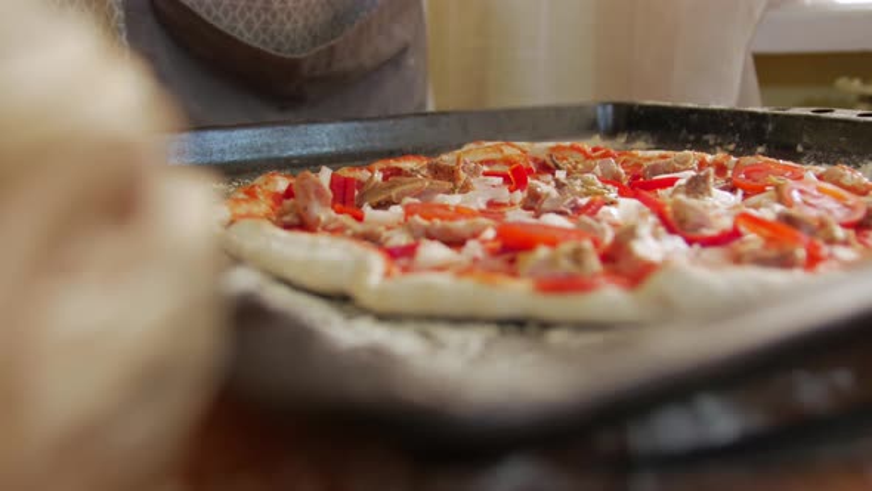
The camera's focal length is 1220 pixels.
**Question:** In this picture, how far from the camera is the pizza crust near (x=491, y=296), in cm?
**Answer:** 50.1 centimeters

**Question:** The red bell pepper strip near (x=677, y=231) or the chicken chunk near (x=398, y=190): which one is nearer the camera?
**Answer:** the red bell pepper strip

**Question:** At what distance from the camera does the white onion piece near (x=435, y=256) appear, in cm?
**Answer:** 55.0 centimeters

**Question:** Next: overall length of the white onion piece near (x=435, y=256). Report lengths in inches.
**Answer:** 0.8 inches

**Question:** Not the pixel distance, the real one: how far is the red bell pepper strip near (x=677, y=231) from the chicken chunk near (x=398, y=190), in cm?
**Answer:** 16.3 centimeters

